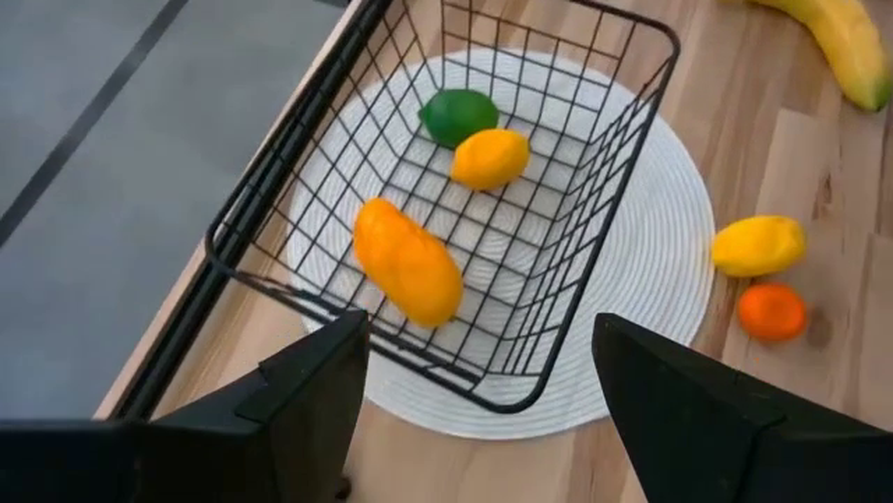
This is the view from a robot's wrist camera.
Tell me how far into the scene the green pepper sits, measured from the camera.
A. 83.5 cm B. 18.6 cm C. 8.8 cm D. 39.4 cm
D
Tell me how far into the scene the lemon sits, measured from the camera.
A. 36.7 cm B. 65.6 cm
A
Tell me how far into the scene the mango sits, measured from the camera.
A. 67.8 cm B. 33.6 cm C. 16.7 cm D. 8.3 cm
B
